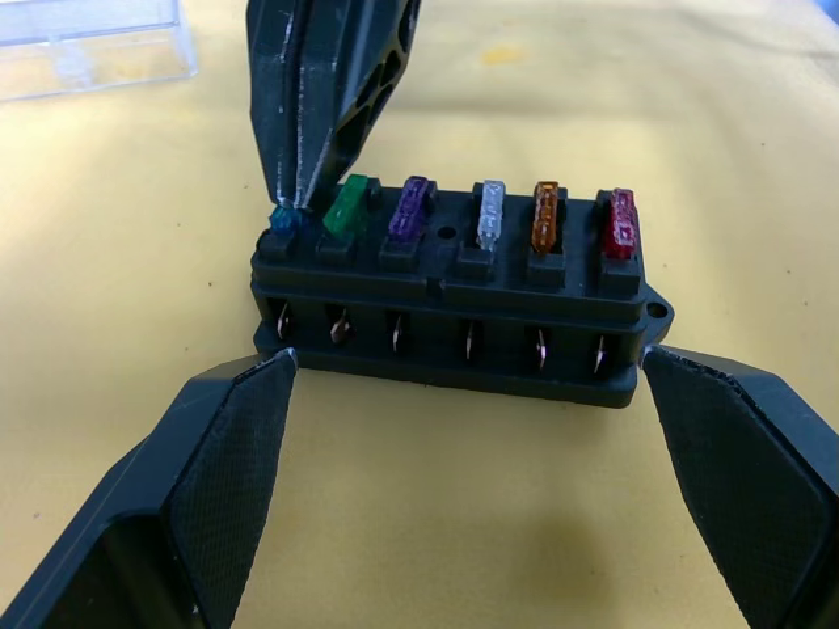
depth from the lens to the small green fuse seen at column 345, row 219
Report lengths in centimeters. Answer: 11.8 cm from the camera.
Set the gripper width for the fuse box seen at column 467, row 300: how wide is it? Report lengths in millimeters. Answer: Roughly 48 mm.
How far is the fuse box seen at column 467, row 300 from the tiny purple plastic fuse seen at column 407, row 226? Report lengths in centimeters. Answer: Looks like 2.1 cm.
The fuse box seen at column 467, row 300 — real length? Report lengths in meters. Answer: Maybe 0.104 m.
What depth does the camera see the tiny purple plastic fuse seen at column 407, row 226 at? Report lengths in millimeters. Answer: The depth is 116 mm.
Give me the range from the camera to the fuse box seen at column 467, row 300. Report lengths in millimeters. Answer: Around 116 mm.
